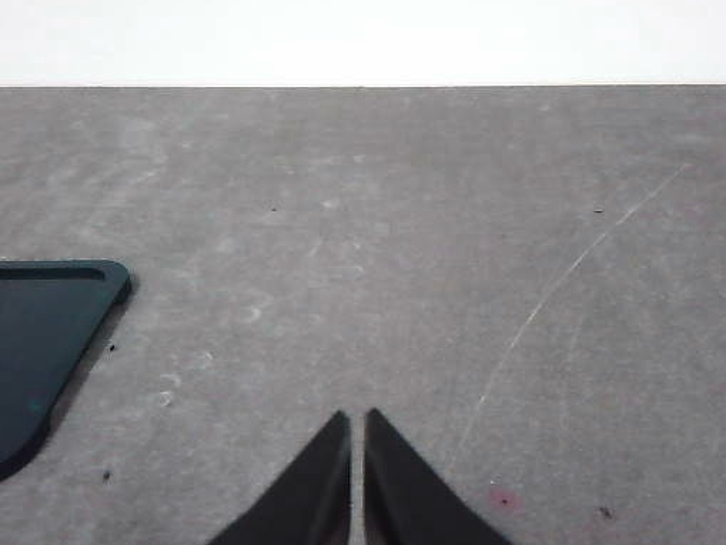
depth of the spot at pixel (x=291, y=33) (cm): 66.3
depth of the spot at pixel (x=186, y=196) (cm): 47.7
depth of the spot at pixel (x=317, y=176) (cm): 50.5
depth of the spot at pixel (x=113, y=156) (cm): 54.0
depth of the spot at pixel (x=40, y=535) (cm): 23.7
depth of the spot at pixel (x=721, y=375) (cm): 30.8
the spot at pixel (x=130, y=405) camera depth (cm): 29.4
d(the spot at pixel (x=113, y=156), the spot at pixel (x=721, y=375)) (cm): 46.8
